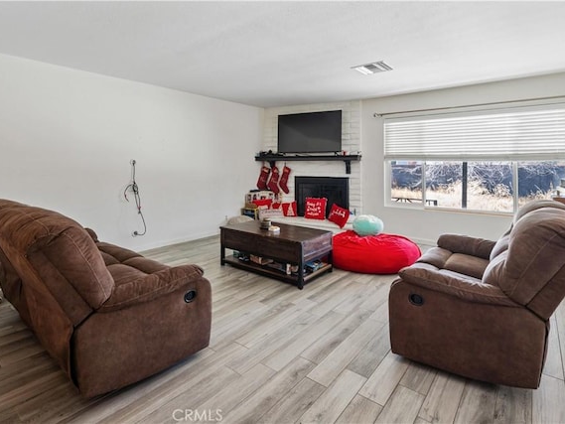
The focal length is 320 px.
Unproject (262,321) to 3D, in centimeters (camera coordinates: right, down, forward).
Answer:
(-16, 87, 258)

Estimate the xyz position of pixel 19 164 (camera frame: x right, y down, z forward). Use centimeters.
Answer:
(-290, -53, 356)

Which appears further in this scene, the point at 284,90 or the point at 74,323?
the point at 284,90

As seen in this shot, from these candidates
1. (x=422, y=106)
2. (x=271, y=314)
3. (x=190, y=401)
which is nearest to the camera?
(x=190, y=401)

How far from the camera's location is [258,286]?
331 cm

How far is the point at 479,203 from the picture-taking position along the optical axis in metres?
4.71

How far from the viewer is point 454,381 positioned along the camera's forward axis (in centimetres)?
184

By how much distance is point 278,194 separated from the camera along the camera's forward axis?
6519mm

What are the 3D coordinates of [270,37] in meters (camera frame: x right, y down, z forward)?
(-0.11, -1.56, 2.90)

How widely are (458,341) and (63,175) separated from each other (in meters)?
4.34

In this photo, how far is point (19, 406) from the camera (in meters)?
1.64

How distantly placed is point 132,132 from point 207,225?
6.37 feet

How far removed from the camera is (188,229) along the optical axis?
537 centimetres

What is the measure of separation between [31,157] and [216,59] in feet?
7.76

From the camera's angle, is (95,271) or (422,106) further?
(422,106)

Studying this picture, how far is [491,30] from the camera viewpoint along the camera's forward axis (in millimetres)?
2756

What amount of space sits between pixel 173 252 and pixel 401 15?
3.86 m

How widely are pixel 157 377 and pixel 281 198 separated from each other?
4832mm

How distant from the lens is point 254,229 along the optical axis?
3.78 metres

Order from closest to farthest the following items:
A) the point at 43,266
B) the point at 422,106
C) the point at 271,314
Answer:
the point at 43,266
the point at 271,314
the point at 422,106

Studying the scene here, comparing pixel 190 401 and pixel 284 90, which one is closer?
pixel 190 401

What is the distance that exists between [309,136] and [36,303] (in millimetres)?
4907

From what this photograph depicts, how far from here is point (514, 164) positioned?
14.5 feet
